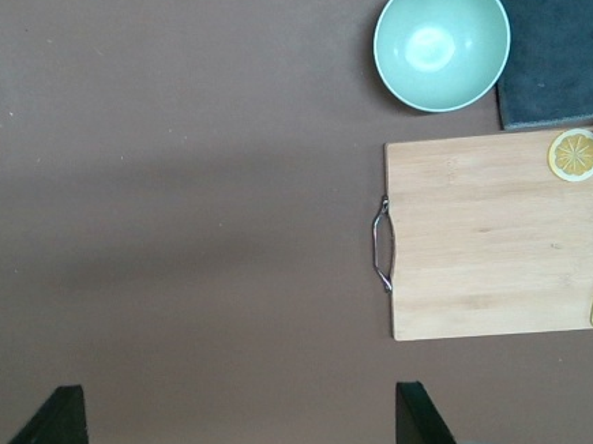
Q: How much distance separates the camera from the spot at pixel (277, 229)? No need to be exact.
A: Roughly 61 cm.
Q: I need to know if the spot at pixel (460, 37) is closer than 40 cm to the camera.
A: nope
Q: How far from the camera would you say the spot at pixel (232, 87) is? No need to be exact.
A: Approximately 57 cm.
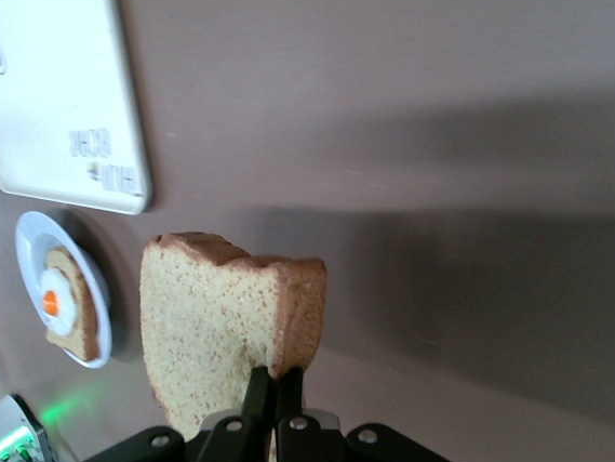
Q: How much distance separates the camera from the spot at pixel (196, 5)? No need to be exact.
A: Roughly 31 cm.
Q: I need to know if the spot at pixel (124, 429) is closer than 100 cm to the camera.
A: yep
Q: How far from the camera would you say the spot at pixel (349, 93) is? No need to be exact.
A: Approximately 26 cm.
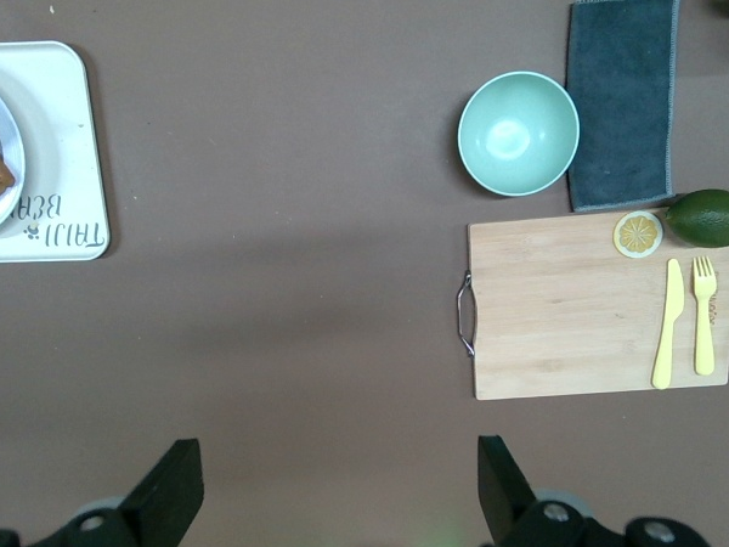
Q: How much distance separates the camera from the spot at pixel (557, 524)? No need to be exact.
A: Roughly 10 cm.
Q: I need to know if the spot at pixel (493, 466) is closer than 30 cm to the camera.
A: yep
Q: How far from the camera would you say the spot at pixel (210, 124) is? No need to be exact.
A: Approximately 58 cm.
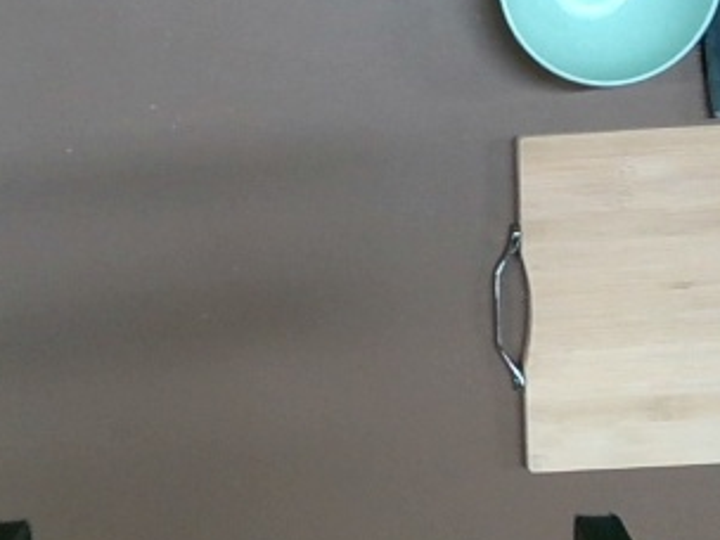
Q: How much distance separates the camera from the spot at pixel (79, 185)? No need to be exact.
A: Roughly 62 cm.
Q: I need to know if the spot at pixel (631, 62) is closer than 33 cm to the camera.
A: nope
Q: How far from the camera would you say the spot at pixel (228, 245) is? No need to be exact.
A: Approximately 62 cm.
